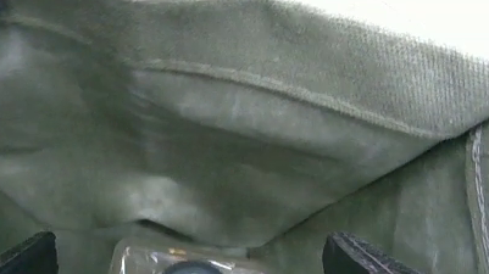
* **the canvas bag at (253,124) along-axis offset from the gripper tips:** 2.5 centimeters.
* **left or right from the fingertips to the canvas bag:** Right.
